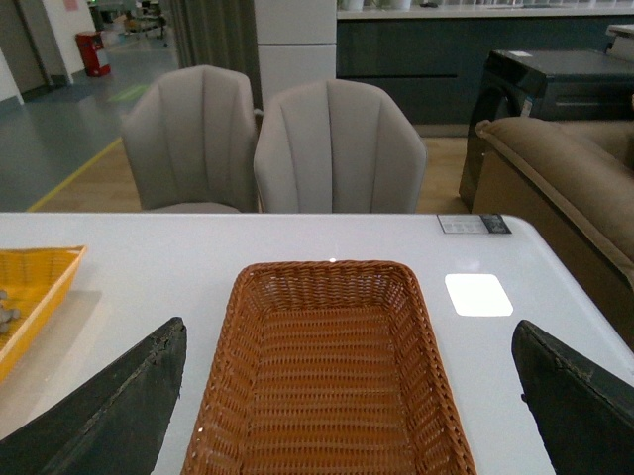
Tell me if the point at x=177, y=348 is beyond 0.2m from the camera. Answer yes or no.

no

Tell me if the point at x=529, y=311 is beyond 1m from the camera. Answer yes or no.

no

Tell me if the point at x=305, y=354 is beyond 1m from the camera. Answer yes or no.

no

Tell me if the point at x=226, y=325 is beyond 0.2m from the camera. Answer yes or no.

yes

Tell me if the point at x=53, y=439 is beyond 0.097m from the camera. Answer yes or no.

no

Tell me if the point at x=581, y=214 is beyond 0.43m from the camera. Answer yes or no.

yes

